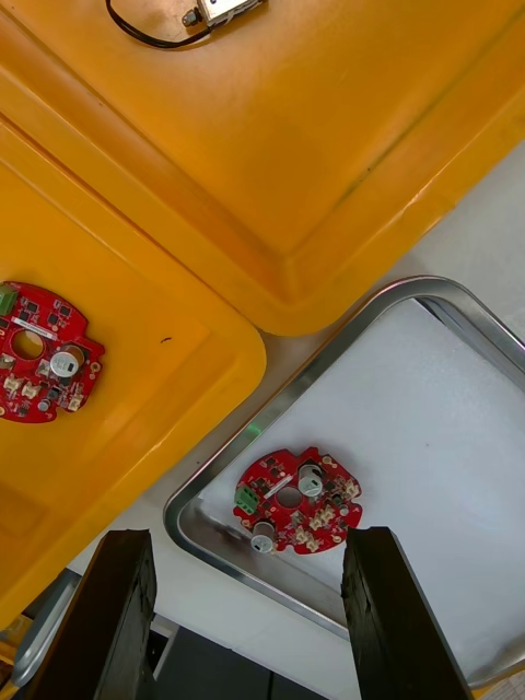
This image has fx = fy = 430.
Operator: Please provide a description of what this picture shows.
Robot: The picture shows red circuit boards in an orange-yellow tray and a metal tray, with another orange-yellow tray holding a metallic item with a black cable, and two dark gripper fingers at the bottom.
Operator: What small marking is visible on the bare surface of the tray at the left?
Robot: A small dark mark
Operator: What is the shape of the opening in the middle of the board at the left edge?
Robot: The opening is round.
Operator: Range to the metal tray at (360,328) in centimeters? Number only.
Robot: 23.6
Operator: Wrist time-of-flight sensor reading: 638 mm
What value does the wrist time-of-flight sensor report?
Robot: 638 mm
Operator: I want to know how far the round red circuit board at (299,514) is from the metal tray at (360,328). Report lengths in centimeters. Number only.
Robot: 15.7
